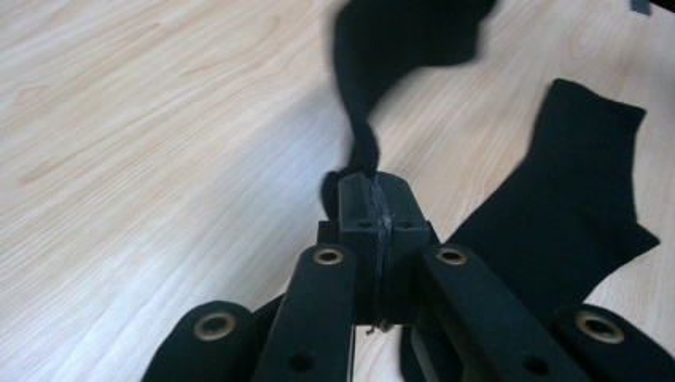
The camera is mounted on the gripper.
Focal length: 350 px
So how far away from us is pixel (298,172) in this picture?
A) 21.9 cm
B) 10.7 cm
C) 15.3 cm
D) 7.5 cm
A)
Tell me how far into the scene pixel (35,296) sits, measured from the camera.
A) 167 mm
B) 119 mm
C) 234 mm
A)
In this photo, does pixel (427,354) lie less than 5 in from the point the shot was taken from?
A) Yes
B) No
A)
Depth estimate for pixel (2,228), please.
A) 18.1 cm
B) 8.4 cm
A)
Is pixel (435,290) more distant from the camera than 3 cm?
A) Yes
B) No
A)
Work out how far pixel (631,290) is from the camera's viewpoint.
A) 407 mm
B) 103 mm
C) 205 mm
C)
